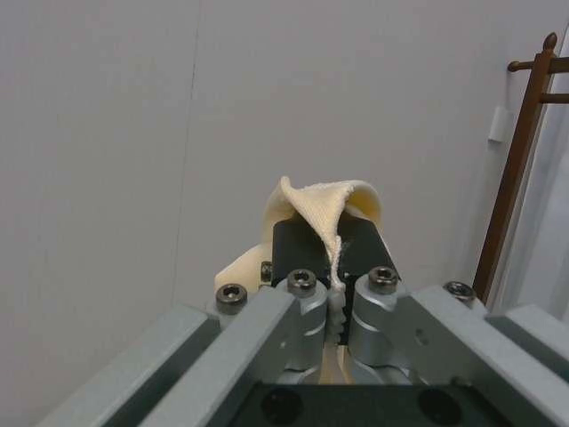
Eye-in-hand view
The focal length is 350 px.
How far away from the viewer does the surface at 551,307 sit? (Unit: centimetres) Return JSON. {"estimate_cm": 116.9}
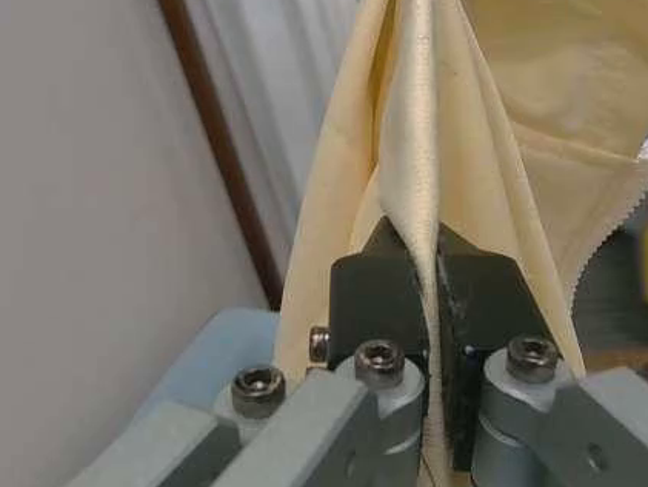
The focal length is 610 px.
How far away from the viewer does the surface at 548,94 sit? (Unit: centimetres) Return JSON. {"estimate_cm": 23.3}
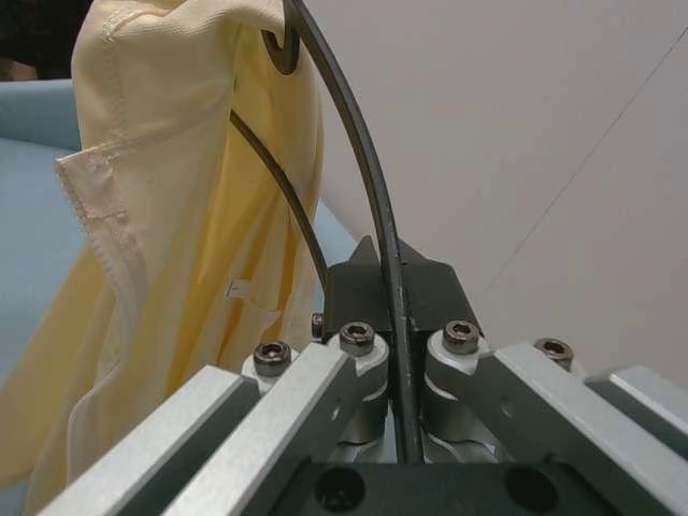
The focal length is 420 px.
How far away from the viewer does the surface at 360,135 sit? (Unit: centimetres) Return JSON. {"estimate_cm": 16.0}
